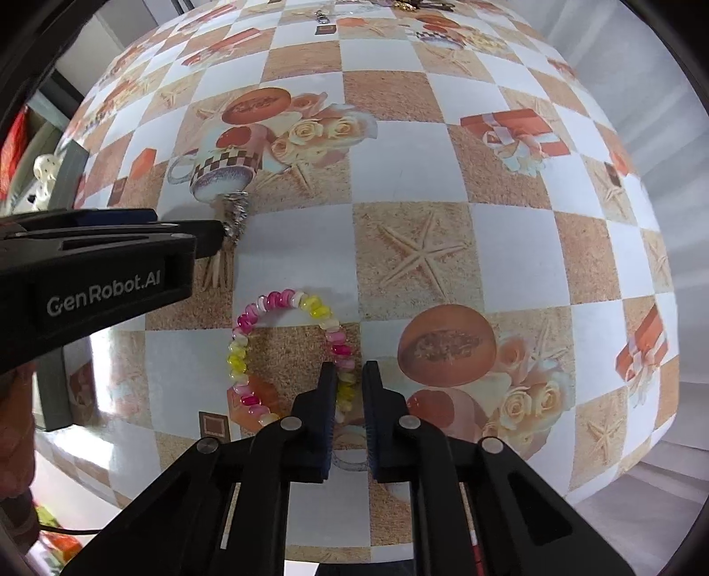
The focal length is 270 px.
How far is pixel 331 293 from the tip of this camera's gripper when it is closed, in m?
0.042

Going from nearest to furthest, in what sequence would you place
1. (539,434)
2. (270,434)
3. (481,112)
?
(270,434), (539,434), (481,112)

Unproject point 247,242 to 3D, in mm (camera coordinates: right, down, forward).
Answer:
(-55, -32, 138)

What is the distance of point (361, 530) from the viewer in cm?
11.0

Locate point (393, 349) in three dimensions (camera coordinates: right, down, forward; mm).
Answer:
(22, 23, 129)

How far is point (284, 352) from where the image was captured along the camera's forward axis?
13.0cm

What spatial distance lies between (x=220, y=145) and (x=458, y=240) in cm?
16.4

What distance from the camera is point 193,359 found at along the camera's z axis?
13.2cm

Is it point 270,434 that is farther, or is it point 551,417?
point 551,417

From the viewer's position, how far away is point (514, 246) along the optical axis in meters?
0.133

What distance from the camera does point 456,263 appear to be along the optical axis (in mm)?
133

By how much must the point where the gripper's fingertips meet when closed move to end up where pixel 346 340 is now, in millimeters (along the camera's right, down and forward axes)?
(-2, -18, 0)

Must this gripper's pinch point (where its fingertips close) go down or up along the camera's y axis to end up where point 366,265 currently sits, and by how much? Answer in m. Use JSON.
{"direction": "up", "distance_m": 0.055}

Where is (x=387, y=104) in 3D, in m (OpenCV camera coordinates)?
(0.027, -0.134, 0.148)

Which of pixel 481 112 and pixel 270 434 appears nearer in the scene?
pixel 270 434

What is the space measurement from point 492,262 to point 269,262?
0.391ft

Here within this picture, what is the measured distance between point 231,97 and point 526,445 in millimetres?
314

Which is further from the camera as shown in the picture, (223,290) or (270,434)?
(223,290)

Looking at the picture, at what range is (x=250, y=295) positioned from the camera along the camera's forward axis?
0.135 metres

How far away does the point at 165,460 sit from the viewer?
122 mm

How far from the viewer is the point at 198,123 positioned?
6.04 inches

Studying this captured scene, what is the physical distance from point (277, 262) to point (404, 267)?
6.4cm

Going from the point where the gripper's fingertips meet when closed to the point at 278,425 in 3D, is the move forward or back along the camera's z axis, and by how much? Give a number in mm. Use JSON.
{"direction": "back", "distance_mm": 54}

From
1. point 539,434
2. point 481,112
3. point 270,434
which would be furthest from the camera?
point 481,112

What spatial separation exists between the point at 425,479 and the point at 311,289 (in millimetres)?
101

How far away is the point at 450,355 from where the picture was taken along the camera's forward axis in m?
0.127

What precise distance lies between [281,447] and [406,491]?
9.0 centimetres
